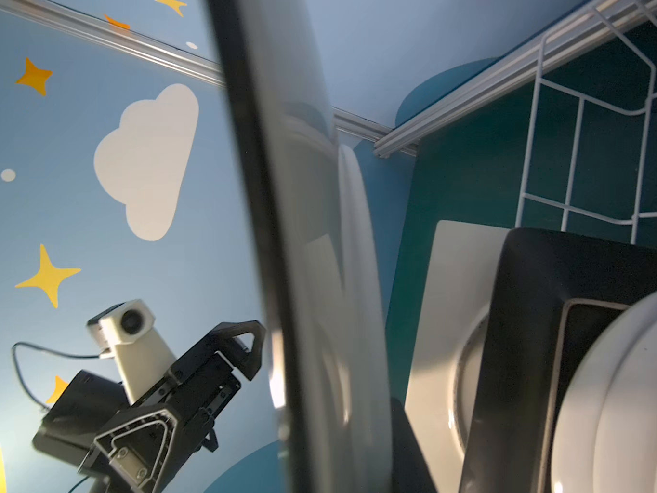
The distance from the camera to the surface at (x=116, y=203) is 70.0 centimeters.
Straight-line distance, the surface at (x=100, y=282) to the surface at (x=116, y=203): 15.2 centimeters.
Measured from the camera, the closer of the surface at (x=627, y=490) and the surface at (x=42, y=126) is the surface at (x=627, y=490).
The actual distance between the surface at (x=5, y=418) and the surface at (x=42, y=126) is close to 52.0 centimeters.
